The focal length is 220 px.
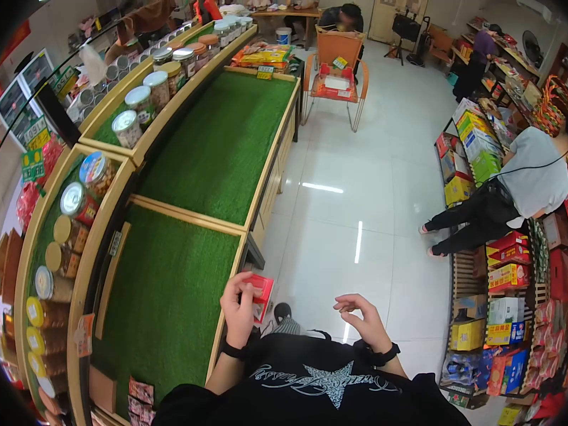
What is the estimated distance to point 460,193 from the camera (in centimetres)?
142.4

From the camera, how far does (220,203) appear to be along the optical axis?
0.94m

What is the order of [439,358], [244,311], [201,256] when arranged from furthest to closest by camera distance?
1. [439,358]
2. [201,256]
3. [244,311]

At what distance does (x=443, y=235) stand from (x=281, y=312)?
1509 mm

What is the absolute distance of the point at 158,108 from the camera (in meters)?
0.60

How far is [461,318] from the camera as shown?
3.398 feet

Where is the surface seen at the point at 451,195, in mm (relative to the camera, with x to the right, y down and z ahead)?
(1467, -144, 1487)

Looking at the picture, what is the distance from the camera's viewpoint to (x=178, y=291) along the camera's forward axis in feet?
2.53

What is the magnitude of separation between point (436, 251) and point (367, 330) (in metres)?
1.44

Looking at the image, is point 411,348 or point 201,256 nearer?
point 201,256

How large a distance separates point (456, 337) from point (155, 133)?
2.04 meters

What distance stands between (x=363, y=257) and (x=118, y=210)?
386.8cm

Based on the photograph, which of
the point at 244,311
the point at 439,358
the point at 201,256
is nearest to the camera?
the point at 244,311

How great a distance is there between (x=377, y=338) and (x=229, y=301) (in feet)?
0.92

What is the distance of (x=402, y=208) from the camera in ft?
5.39

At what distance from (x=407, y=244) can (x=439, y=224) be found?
31.0cm

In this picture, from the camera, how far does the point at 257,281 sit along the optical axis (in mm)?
1005

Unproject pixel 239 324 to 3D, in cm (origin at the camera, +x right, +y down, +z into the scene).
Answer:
(-7.9, 19.5, 33.9)

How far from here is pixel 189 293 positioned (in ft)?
2.54

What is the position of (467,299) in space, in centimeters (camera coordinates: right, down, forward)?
(129.7, 63.7, 104.6)

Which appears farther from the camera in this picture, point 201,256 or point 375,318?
point 201,256

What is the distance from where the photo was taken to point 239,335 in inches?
13.32

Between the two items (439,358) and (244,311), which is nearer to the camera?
(244,311)
